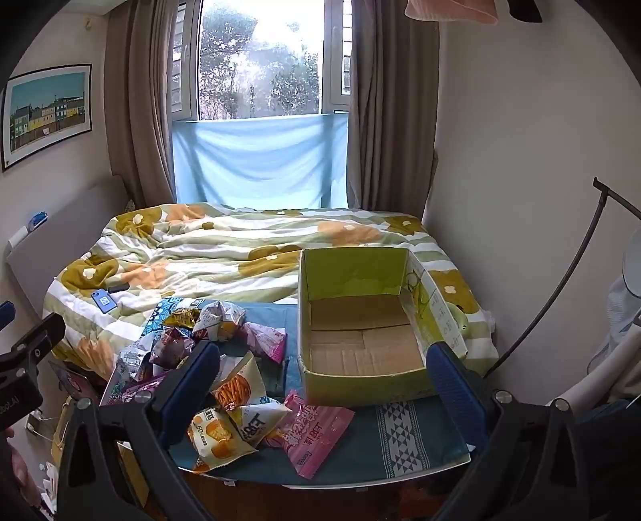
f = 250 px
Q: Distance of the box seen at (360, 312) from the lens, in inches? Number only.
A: 19.9
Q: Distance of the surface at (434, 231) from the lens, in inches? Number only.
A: 52.2
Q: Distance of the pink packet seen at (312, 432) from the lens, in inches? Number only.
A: 11.2
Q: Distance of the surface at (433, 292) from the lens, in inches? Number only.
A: 15.4
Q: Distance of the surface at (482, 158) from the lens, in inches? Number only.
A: 31.3
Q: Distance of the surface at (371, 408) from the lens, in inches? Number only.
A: 13.2
